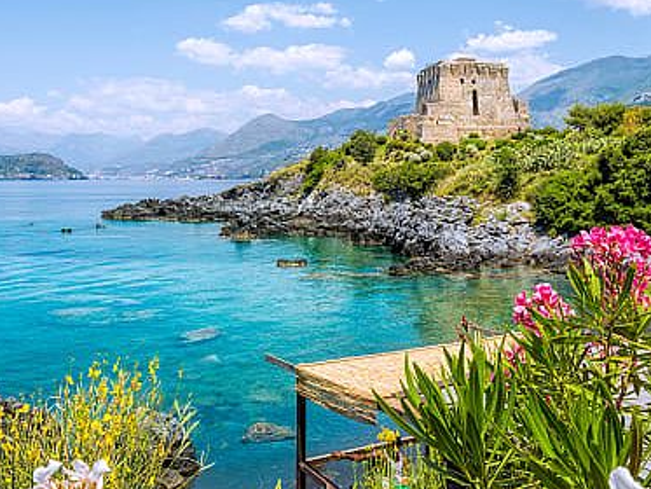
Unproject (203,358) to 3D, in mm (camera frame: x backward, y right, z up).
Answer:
(-15309, -2570, -2433)

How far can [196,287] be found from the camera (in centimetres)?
2383

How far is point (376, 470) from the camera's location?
4251 millimetres

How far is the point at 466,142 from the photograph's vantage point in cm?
4817

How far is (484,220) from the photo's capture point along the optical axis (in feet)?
102

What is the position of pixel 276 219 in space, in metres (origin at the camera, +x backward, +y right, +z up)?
(-44.12, -2.95, 1.62)

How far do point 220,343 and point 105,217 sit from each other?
3814cm

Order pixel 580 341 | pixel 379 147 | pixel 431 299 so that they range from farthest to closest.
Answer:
pixel 379 147 → pixel 431 299 → pixel 580 341

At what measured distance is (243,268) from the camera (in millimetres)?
27677

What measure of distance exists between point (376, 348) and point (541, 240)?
573 inches

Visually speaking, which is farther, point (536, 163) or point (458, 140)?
point (458, 140)

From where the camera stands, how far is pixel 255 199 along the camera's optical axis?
176 ft

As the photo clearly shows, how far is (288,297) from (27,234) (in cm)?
2627

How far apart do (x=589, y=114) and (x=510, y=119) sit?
1447 cm

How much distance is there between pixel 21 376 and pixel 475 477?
541 inches

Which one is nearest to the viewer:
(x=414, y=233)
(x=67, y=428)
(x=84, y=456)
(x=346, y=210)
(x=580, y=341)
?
(x=580, y=341)

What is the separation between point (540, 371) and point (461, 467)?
67 cm

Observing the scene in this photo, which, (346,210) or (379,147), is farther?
(379,147)

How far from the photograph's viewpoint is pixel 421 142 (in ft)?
170

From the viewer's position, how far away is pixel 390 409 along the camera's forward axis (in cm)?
237

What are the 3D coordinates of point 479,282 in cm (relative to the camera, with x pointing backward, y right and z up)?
(-2252, 505, -122)

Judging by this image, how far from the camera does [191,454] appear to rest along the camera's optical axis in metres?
10.1

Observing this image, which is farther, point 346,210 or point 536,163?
point 346,210
